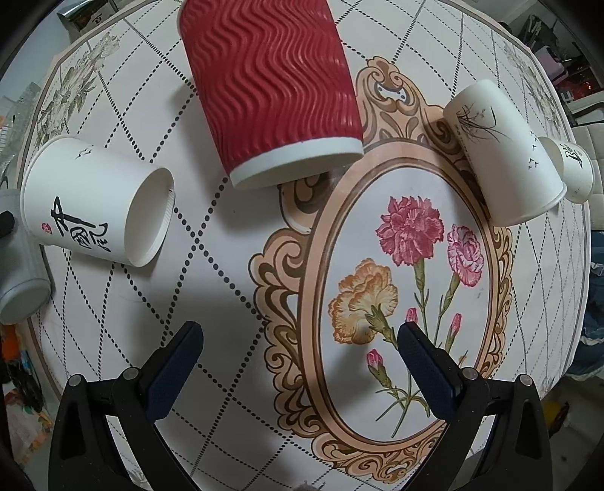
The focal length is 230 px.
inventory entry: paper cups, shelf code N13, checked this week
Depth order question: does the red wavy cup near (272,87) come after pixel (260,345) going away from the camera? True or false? false
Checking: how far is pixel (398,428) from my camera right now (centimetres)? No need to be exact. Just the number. 15
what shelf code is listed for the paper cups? shelf code N13
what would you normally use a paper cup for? it's normally used for holding drinks.
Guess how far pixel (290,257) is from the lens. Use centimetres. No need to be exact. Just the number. 13
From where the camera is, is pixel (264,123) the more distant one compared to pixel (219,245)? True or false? false
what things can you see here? there are several paper cups lying on a table with a flowery patterned cover, plus two dark gripper fingers.
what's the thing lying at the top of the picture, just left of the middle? it's a red paper cup with a wavy ridged texture.
